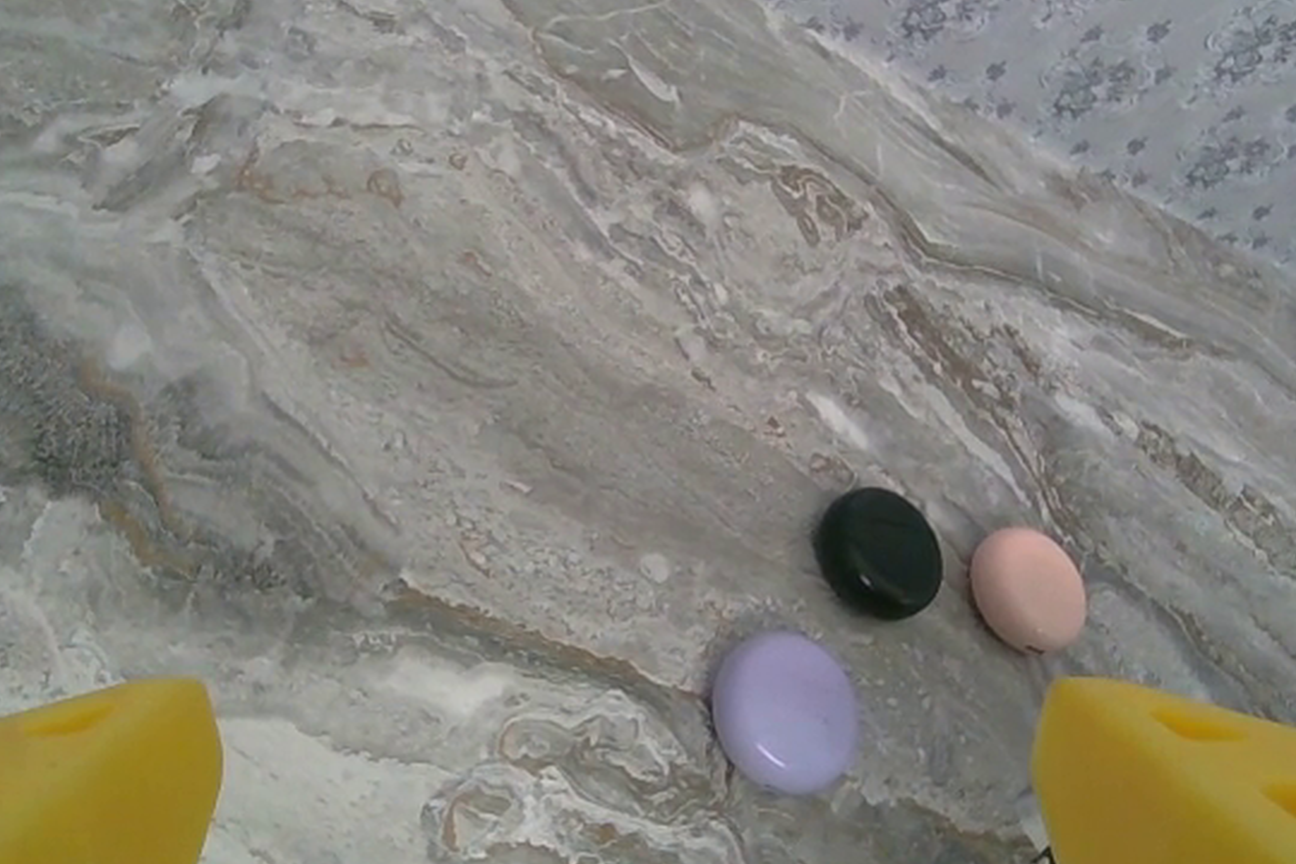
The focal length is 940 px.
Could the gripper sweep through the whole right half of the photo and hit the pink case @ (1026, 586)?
yes
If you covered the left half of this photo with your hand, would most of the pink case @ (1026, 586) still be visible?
yes
